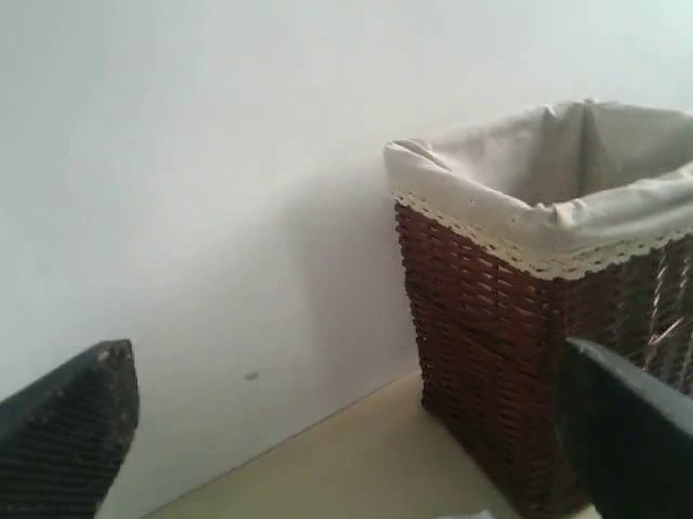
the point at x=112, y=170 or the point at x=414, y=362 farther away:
the point at x=414, y=362
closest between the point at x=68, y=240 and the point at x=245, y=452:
the point at x=68, y=240
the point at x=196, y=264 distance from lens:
55.4 cm
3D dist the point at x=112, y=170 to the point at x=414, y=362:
50.3 cm
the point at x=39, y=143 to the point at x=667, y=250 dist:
53.3 cm
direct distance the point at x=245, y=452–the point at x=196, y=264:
27.6 cm
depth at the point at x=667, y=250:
45.5 cm
